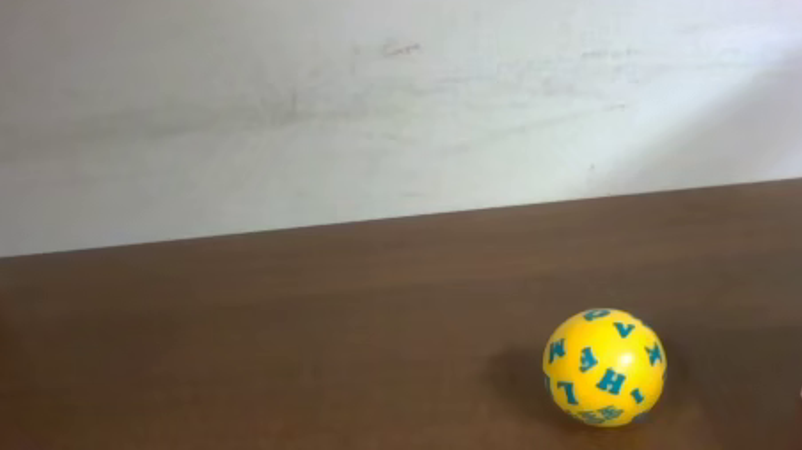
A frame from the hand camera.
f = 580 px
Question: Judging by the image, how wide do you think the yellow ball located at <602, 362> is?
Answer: 2.5 inches.

